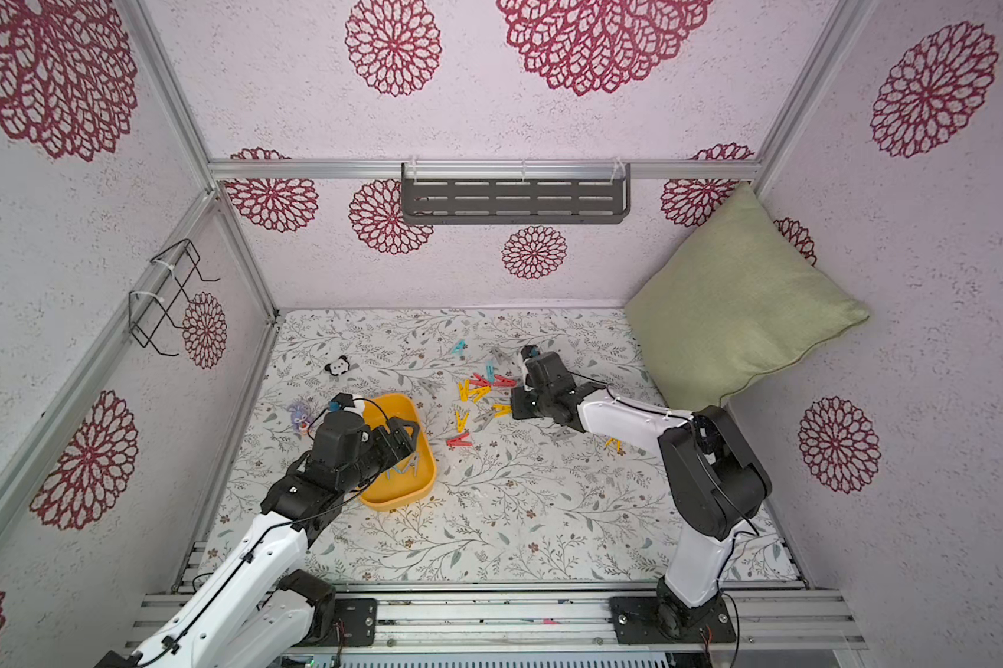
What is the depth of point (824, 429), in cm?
82.5
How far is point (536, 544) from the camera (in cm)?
84.0
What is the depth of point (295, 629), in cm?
60.9
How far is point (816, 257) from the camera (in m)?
0.842
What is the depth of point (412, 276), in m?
1.199
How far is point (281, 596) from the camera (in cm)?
63.5
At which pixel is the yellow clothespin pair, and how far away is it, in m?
(466, 392), 1.051 m
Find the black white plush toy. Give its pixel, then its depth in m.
(337, 367), 1.089 m
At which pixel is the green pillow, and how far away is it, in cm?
(740, 300), 86.5 cm
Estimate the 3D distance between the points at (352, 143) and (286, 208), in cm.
23.8
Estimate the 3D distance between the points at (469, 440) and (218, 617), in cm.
61.0
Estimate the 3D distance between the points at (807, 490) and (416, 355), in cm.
88.1
